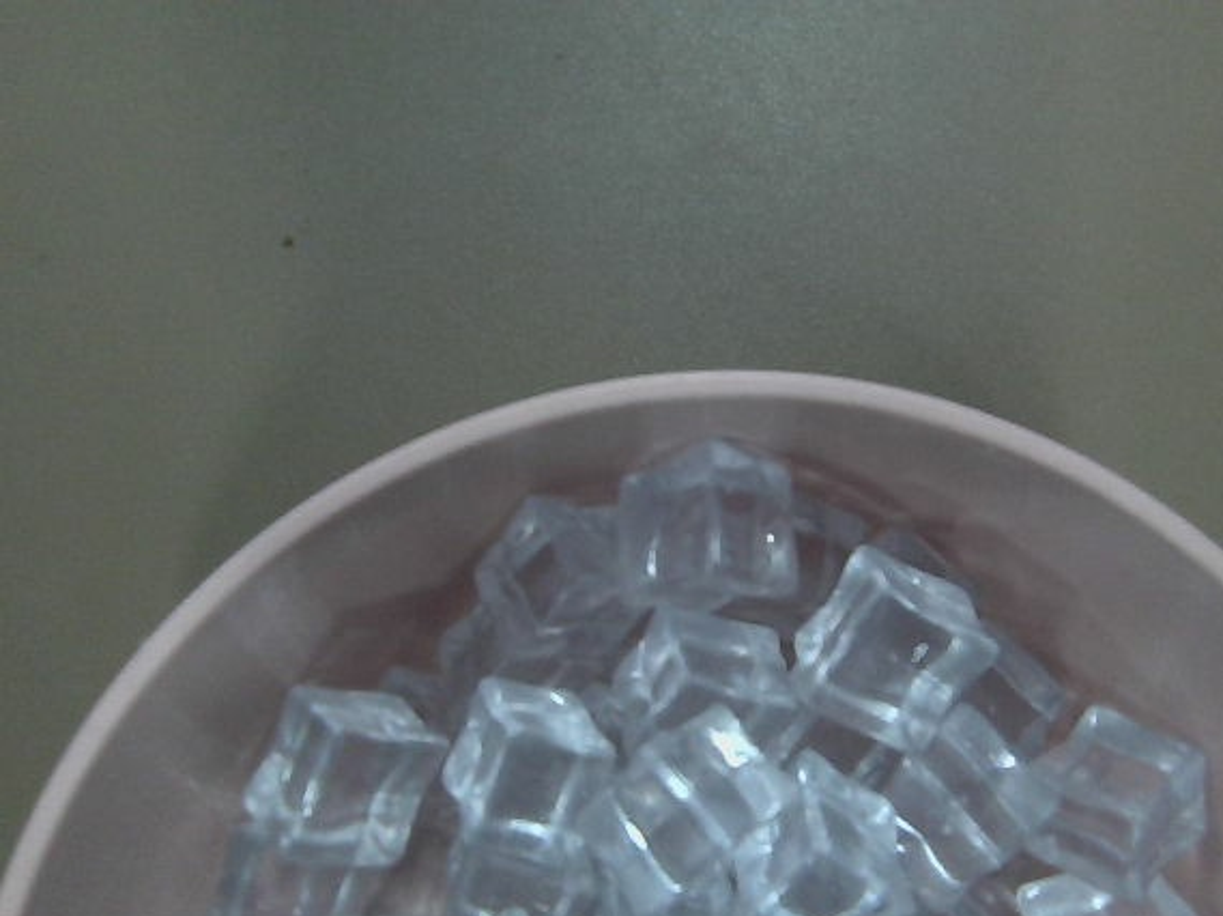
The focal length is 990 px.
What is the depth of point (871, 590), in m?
0.16
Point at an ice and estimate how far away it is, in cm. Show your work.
Position in the image: (347, 773)
Endpoints: (309, 856), (379, 694)
Apparent size = √((379 - 309)² + (856 - 694)²) = 176 px
Physical size ≈ 2.9 cm
Depth = focal length · physical size / apparent size = 990 · 2.9 / 176 = 16.3 cm
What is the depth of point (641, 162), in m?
0.23
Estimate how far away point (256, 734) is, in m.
0.17
